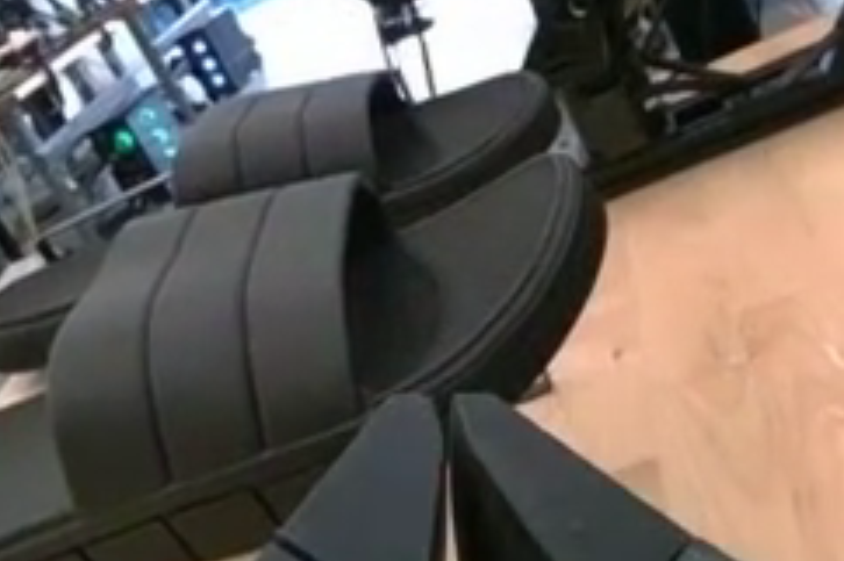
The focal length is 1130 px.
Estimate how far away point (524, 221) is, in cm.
29.8
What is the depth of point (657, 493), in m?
0.461
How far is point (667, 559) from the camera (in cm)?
7.0
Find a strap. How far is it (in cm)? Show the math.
Position in the image: (197, 374)
Endpoints: (48, 389), (343, 290)
Size in the image = sqrt((343 - 48)^2 + (389 - 290)^2) = 311 px
Real size: about 7.6 cm
Depth = focal length * real size / size in the image = 1130 * 7.6 / 311 = 27.6 cm
